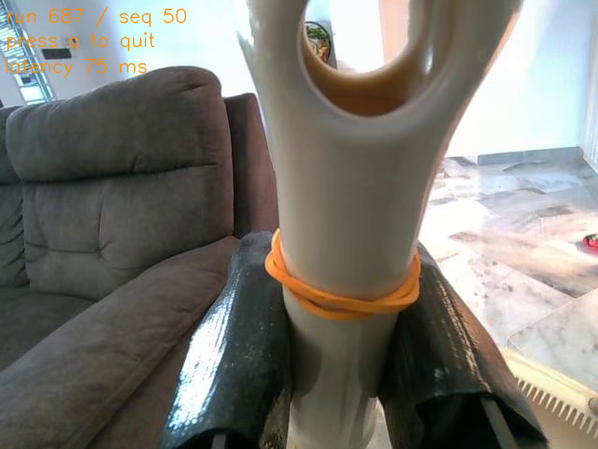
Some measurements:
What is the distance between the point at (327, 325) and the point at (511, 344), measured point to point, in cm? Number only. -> 124.2
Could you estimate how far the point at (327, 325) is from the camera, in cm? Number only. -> 6.1
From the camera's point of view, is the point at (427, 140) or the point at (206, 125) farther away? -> point at (206, 125)
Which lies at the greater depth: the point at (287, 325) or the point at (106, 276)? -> point at (106, 276)
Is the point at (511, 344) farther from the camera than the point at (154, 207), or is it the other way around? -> point at (511, 344)
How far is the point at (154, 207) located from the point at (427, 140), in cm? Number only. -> 85.8
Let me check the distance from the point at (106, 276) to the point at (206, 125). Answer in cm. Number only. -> 42.9
